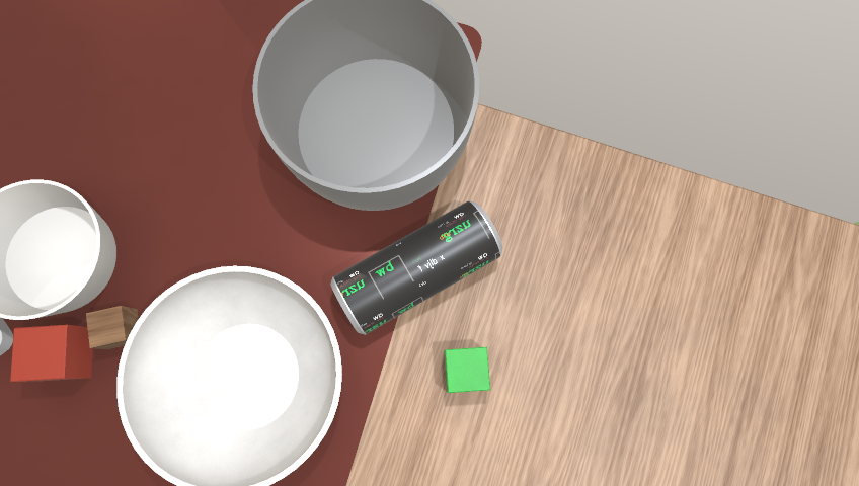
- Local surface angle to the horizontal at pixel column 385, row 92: 0 deg
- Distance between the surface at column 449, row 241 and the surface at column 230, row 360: 206mm
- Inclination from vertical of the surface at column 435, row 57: 10 deg
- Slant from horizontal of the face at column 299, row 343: 35 deg
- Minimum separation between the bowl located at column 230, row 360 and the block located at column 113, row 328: 16mm
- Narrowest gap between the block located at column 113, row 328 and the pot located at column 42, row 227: 11mm
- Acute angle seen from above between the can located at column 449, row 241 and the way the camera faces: 59 deg
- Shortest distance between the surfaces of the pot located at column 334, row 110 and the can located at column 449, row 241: 21mm
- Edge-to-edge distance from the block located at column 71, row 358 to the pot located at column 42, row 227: 6mm
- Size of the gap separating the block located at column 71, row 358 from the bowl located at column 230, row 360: 45mm
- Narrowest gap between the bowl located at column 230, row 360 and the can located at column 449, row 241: 13mm
